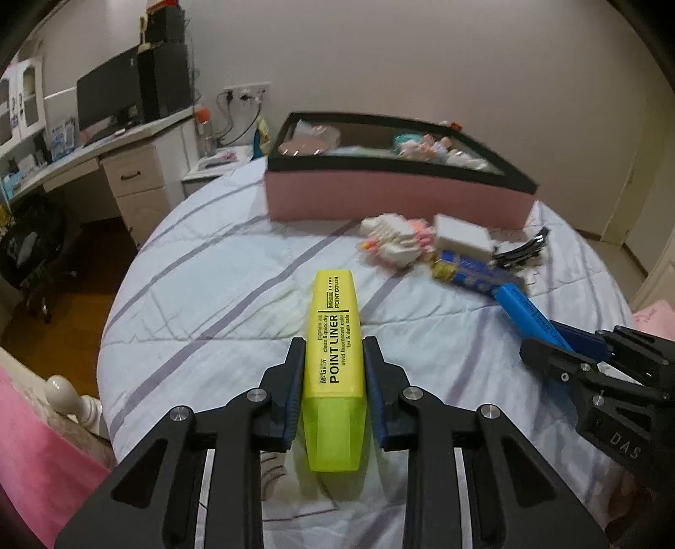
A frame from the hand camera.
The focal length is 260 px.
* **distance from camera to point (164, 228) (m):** 0.208
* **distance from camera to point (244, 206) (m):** 0.232
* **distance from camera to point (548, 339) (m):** 0.113
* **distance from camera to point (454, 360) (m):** 0.127
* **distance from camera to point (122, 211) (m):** 0.851
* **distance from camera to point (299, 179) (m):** 0.195
